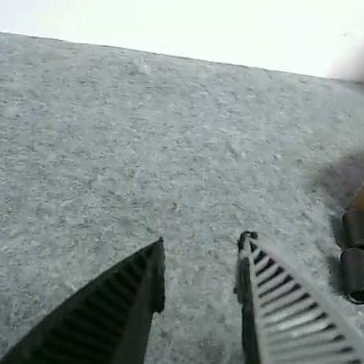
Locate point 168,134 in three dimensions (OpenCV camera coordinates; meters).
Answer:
(-0.011, -0.037, 0.350)

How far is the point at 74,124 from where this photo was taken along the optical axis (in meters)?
0.325

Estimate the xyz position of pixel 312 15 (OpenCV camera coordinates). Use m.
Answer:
(0.141, -0.179, 0.473)

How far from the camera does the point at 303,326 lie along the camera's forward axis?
0.300 feet

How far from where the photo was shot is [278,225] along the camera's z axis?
30.9 cm

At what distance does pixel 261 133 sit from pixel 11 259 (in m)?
0.246

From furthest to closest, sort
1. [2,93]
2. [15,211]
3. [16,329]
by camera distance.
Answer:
[2,93] > [15,211] > [16,329]

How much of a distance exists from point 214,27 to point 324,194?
20.9 cm

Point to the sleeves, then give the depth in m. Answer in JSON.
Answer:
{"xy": [357, 252], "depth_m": 0.293}

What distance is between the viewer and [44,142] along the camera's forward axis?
301mm

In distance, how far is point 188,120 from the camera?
374 millimetres

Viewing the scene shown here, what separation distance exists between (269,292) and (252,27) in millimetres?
406

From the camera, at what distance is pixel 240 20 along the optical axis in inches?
17.80

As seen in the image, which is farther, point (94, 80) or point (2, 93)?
point (94, 80)

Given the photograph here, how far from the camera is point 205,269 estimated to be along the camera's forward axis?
0.852 ft

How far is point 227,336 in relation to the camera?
230 millimetres

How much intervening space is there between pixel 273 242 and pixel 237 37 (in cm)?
25.7

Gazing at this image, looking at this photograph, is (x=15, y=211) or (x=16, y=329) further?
(x=15, y=211)
